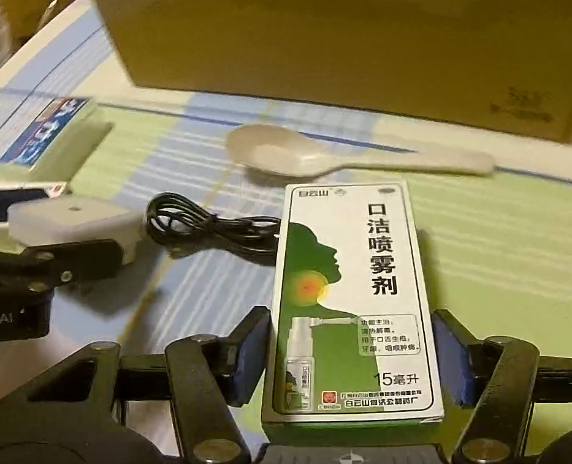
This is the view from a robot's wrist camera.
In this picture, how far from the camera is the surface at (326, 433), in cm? 11.7 centimetres
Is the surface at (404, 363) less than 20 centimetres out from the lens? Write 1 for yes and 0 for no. 1
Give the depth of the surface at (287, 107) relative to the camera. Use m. 0.291 metres
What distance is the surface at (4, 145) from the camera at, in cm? 35.4 centimetres
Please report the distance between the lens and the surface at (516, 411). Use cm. 6.4 centimetres
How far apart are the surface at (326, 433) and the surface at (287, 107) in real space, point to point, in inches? 8.7 inches
